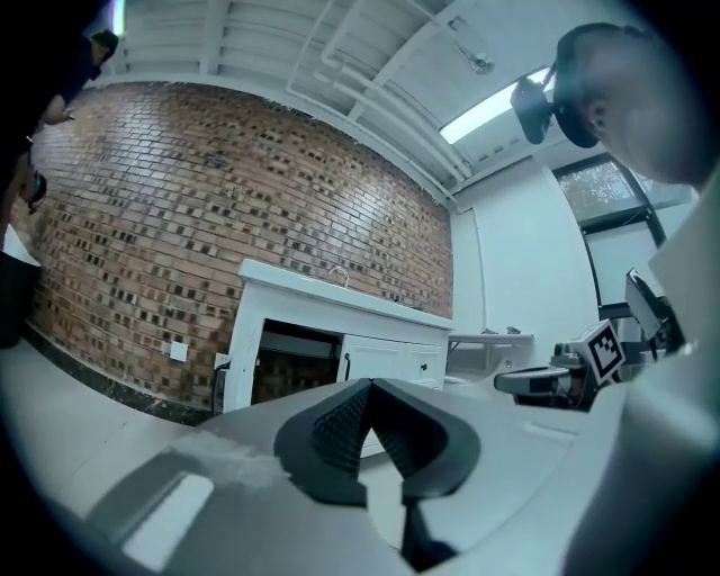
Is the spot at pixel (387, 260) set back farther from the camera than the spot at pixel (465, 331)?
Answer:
No
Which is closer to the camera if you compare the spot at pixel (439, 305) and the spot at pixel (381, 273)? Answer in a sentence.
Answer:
In the comparison between the spot at pixel (439, 305) and the spot at pixel (381, 273), the closer to the camera is the spot at pixel (381, 273).
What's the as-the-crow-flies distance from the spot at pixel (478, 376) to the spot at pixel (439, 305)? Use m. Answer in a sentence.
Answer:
The estimated distance from the spot at pixel (439, 305) to the spot at pixel (478, 376) is 0.75 m.
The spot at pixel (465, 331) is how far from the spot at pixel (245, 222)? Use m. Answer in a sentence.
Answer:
A straight line from the spot at pixel (245, 222) to the spot at pixel (465, 331) would be 2.04 m long.
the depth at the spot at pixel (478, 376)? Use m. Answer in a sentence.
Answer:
The estimated depth of the spot at pixel (478, 376) from the camera is 1.08 m.
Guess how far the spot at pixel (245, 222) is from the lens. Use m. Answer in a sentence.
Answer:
The distance from the camera to the spot at pixel (245, 222) is 0.83 m.
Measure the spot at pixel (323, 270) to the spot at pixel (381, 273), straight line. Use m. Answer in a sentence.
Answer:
The distance from the spot at pixel (323, 270) to the spot at pixel (381, 273) is 0.46 m.
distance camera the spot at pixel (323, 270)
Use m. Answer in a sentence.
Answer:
The distance from the camera to the spot at pixel (323, 270) is 1.04 m.
